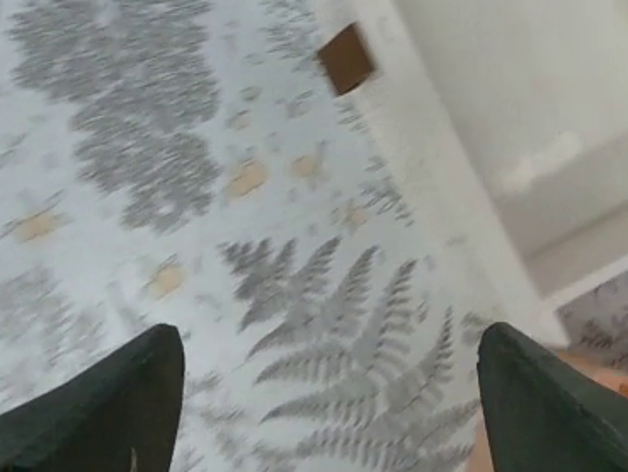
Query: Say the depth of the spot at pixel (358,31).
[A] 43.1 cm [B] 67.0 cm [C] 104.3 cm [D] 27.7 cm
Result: D
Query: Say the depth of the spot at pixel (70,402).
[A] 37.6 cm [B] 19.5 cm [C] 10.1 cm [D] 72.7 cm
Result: C
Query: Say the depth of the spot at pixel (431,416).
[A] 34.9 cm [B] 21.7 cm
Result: A
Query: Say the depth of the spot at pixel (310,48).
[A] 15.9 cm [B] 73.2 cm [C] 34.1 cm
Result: C
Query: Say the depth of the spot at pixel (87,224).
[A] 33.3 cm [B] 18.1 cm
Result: A
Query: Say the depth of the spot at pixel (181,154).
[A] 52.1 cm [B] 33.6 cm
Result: B
